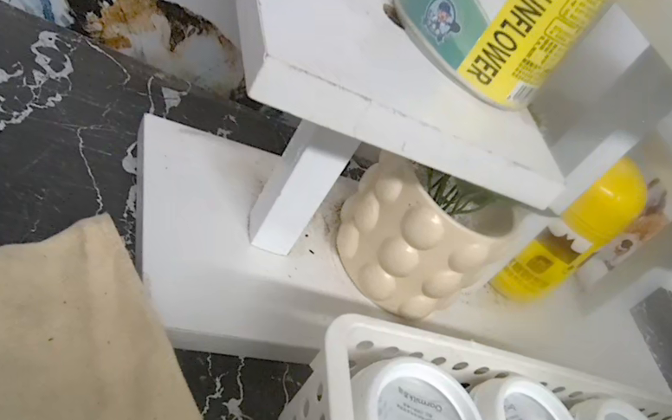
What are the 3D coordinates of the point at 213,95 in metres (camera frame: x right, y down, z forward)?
(-0.092, -0.077, 0.459)

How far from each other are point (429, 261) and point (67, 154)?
0.215m

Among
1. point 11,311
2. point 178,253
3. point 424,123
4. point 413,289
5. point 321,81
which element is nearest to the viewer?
point 321,81

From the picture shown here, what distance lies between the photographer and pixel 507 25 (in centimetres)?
25.2

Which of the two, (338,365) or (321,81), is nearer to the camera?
(321,81)

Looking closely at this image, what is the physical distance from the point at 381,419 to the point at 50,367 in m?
0.142

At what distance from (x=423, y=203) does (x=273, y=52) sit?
0.144m

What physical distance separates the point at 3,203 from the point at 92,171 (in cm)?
5.4

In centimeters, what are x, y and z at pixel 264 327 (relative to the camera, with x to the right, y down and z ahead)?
(-3.9, 6.1, 31.1)

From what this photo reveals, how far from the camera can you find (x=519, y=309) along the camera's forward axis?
43.2 cm

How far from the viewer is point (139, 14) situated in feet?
1.427

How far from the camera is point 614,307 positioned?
0.513 metres

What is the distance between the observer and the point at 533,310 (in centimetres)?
44.1

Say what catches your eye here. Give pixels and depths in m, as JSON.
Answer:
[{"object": "white stand", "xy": [324, 10], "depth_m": 0.243}]

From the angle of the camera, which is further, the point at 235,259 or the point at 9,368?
the point at 235,259

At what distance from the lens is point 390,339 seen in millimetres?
272

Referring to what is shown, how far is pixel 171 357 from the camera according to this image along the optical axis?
0.269 meters

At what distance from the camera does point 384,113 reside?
221mm
